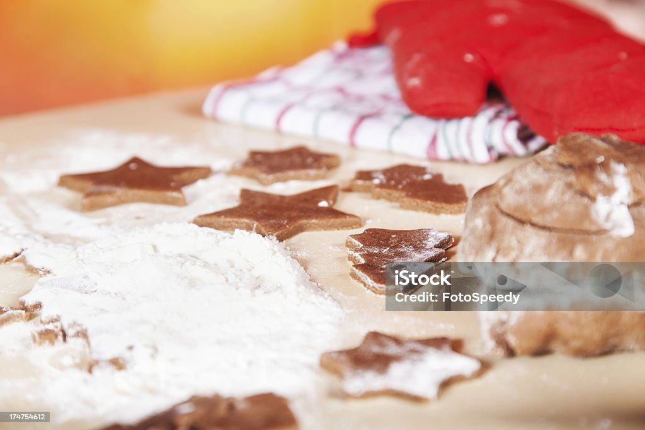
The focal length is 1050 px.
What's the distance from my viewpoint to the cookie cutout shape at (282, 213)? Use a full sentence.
The z-distance from the camera to the cookie cutout shape at (282, 213) is 19.9 inches.
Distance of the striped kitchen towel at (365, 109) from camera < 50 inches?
Yes.
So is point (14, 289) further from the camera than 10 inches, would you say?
Yes.
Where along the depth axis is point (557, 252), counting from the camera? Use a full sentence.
The image puts point (557, 252) at a depth of 15.5 inches.
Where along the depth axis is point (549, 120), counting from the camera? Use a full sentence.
The distance from the camera to point (549, 120) comes out to 21.3 inches.
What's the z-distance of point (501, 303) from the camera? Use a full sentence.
The depth of point (501, 303) is 15.8 inches.
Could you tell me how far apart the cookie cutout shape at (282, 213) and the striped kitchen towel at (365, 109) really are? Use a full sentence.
From the cookie cutout shape at (282, 213) to the striped kitchen towel at (365, 109) it is 6.8 inches.
